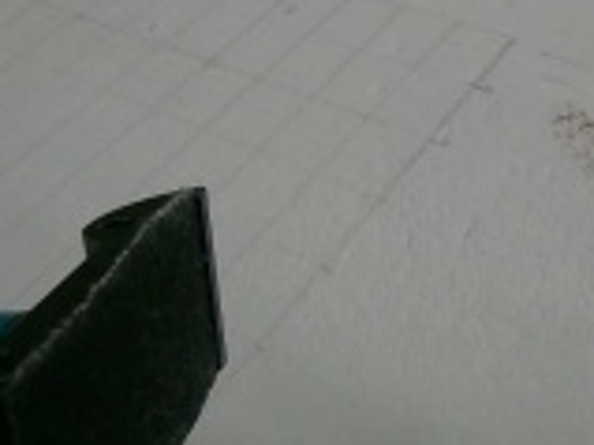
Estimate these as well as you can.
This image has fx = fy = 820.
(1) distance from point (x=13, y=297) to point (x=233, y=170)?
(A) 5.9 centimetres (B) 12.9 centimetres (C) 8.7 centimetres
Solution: (A) 5.9 centimetres
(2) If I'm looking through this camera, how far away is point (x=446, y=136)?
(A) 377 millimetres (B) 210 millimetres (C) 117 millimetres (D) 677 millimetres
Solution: (B) 210 millimetres
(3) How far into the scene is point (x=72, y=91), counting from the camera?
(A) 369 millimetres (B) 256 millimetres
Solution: (B) 256 millimetres
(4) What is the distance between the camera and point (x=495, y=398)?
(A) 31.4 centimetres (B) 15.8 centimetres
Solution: (B) 15.8 centimetres
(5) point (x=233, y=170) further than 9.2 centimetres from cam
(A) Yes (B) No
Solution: (A) Yes
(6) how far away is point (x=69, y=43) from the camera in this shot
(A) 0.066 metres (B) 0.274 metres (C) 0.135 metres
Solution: (B) 0.274 metres
